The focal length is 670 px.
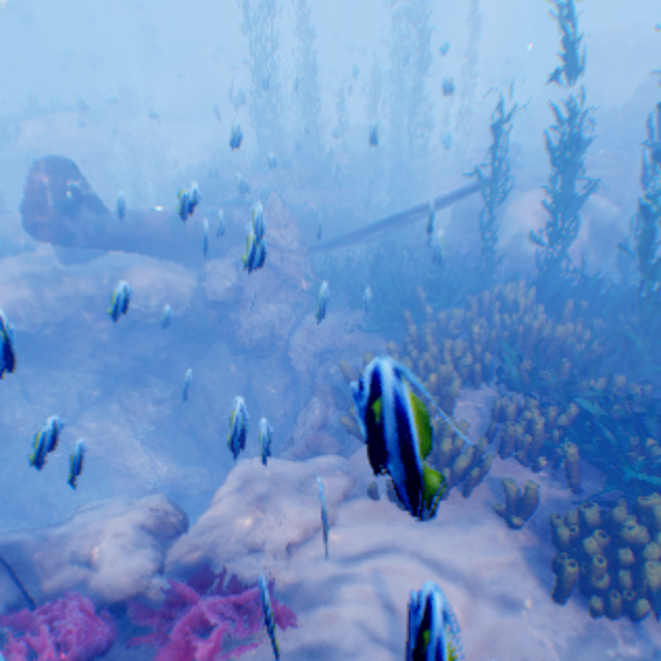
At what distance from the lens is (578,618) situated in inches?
264

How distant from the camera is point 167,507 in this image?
27.4ft

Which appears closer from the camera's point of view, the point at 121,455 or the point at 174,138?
the point at 121,455

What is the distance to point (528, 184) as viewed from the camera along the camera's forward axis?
20991 mm

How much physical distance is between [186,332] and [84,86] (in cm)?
4372

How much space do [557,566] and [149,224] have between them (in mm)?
12741

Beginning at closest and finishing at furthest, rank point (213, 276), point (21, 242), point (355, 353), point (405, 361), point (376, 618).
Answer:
1. point (376, 618)
2. point (405, 361)
3. point (355, 353)
4. point (213, 276)
5. point (21, 242)

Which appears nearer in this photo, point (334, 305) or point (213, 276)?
point (213, 276)

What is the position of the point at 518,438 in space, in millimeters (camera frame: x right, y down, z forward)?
(2370, 1456, 8698)

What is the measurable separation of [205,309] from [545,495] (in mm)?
9628

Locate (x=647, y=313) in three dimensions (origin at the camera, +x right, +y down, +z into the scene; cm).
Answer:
(456, -13, 1038)

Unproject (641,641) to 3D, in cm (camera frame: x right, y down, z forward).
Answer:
(306, 311, 650)

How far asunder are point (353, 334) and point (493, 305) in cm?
299

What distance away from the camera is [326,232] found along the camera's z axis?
66.8ft

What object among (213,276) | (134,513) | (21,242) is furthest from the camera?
(21,242)

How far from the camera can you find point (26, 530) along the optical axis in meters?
8.65

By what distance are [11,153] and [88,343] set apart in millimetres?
16816

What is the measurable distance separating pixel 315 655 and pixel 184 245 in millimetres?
12683

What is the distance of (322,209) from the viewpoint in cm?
2059

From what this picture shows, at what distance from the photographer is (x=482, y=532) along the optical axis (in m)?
7.60

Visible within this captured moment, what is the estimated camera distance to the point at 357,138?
39986 mm

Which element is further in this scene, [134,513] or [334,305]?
[334,305]

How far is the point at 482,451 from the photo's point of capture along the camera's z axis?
8265mm
